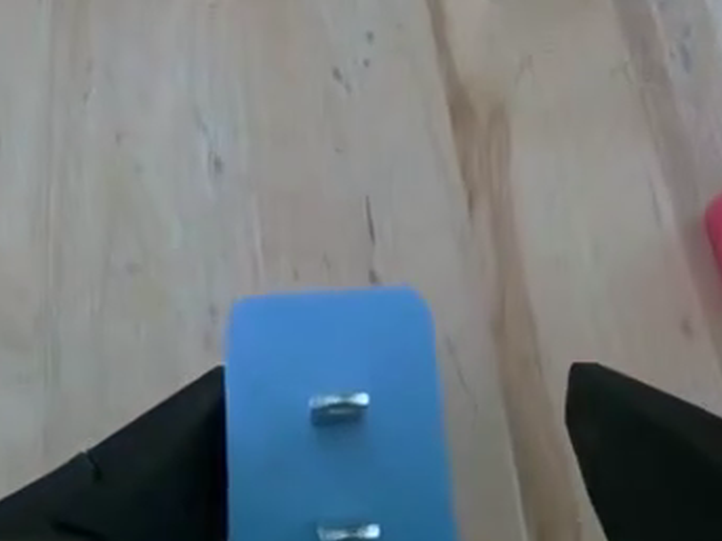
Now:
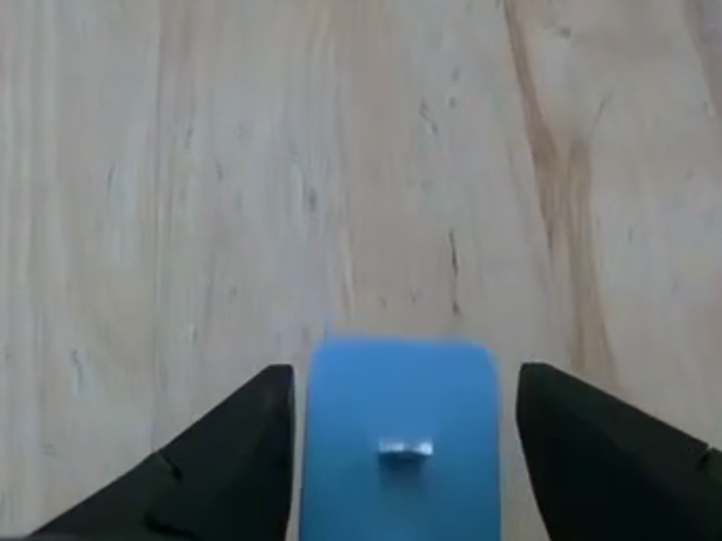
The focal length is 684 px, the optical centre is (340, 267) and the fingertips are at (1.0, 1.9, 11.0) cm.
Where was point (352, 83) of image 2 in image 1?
[261, 43]
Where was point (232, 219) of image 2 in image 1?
[132, 188]
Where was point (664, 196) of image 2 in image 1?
[584, 159]
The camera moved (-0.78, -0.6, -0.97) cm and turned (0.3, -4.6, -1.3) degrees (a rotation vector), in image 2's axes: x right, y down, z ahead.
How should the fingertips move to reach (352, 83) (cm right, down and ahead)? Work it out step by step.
Match in image 1: (261, 43)
Lens distortion: small
Without the rotation = (261, 43) rotated by (-0.3, 4.6, 1.3) degrees = (321, 47)
Shift in y = 47 - 83 = -36 px
Pixels from centre = 47 - 267 = -220 px
Depth = (focal length × move down - pixels from centre × move ahead) / shift = (684 × (-0.6) - (-220) × (-0.97)) / (-36) = (-410.4 - 213.4) / (-36) = -623.8 / (-36) = 17.3 cm
Right of the camera = (x - centre x) × depth / focal length = (352 - 340) × 17.3 / 684 = 0.3 cm
Down from the camera = (y - centre y) × depth / focal length = (83 - 267) × 17.3 / 684 = -4.7 cm
From the fingertips = (right, down, depth) - fingertips = (0.3, -4.7, 17.3) - (1.0, 1.9, 11.0) = (-0.7, -6.6, 6.3) cm
Between the fingers? no
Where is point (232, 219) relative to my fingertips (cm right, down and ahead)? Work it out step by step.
Match in image 1: (132, 188)
Lens distortion: small
Without the rotation = (132, 188) rotated by (-0.3, 4.6, 1.3) degrees = (193, 189)
Shift in x = 193 - 232 = -39 px
Pixels from centre = 193 - 340 = -147 px
Depth = (focal length × move right - pixels from centre × move ahead) / shift = (684 × (-0.78) - (-147) × (-0.97)) / (-39) = (-533.52 - 142.59) / (-39) = -676.11 / (-39) = 17.3 cm
Right of the camera = (x - centre x) × depth / focal length = (232 - 340) × 17.3 / 684 = -2.7 cm
Down from the camera = (y - centre y) × depth / focal length = (219 - 267) × 17.3 / 684 = -1.2 cm
From the fingertips = (right, down, depth) - fingertips = (-2.7, -1.2, 17.3) - (1.0, 1.9, 11.0) = (-3.7, -3.1, 6.3) cm
Between the fingers? no
